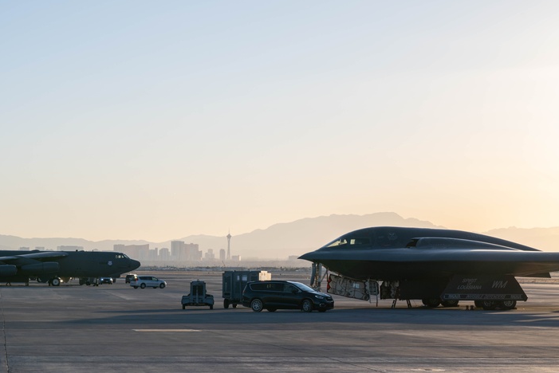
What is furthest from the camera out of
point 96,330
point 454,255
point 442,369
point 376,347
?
point 454,255

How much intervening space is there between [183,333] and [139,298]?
32059 millimetres

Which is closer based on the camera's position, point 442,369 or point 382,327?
point 442,369

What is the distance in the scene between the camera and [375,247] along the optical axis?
48.2 metres

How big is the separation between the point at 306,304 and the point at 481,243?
1509 centimetres

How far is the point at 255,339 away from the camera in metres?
25.1

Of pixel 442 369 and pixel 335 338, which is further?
pixel 335 338

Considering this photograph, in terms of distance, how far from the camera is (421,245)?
48.5m

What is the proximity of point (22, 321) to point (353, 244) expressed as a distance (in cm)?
2219

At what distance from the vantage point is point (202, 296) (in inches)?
1818

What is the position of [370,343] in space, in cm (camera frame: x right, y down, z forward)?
(282, 487, 2443)

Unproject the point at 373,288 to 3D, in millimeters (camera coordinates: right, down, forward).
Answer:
(5867, 6345, 49092)

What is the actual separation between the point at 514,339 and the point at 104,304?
96.5ft

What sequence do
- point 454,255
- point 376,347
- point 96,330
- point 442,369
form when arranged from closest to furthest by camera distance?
point 442,369 < point 376,347 < point 96,330 < point 454,255

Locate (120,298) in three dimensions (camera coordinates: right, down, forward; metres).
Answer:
(-11.60, 8.16, 57.66)

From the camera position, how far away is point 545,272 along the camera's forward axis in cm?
4852

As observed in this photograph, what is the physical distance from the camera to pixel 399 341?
82.7 ft

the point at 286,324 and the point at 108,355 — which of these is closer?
the point at 108,355

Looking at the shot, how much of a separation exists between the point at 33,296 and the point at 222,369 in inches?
1751

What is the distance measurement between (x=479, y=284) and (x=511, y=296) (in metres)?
2.04

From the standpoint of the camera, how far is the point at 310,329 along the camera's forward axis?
97.0 ft

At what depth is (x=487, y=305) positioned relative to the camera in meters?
47.8

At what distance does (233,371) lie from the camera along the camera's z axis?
56.4 ft
